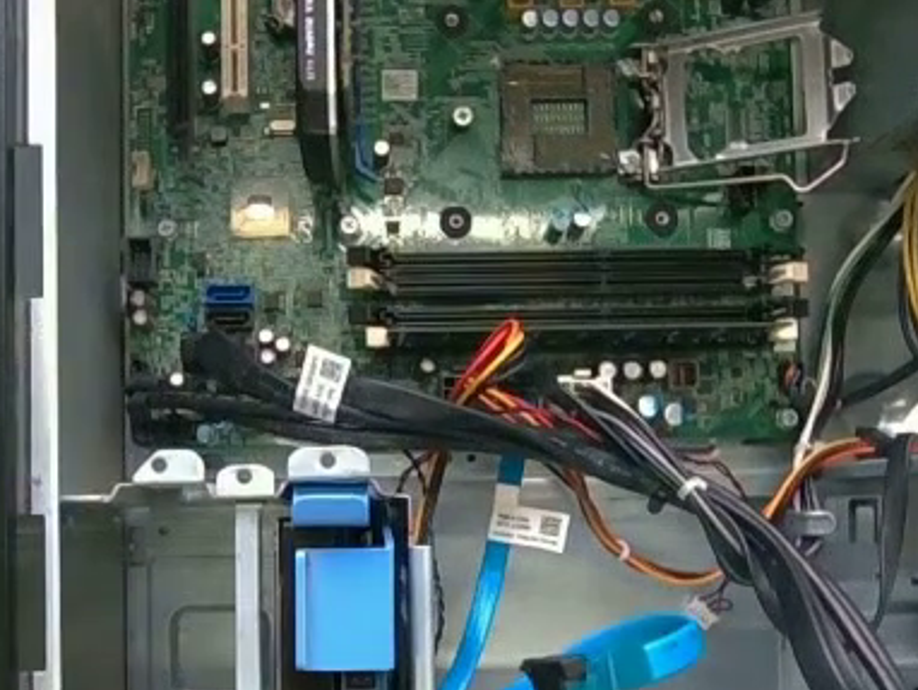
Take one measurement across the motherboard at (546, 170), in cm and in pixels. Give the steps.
Real size ≈ 23.5 cm
Opposite edges: (128, 170), (784, 170)
Size in the image = 784 − 128 = 656 px
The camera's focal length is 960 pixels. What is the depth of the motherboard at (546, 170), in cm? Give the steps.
Distance from the camera = focal length × real size / size in the image = 960 × 23.5 / 656 = 34.4 cm
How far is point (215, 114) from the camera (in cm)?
35.0
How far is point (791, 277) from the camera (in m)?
0.327
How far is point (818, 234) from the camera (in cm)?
35.6
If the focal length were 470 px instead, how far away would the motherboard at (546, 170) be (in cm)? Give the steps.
Distance from the camera = focal length × real size / size in the image = 470 × 23.5 / 656 = 16.8 cm
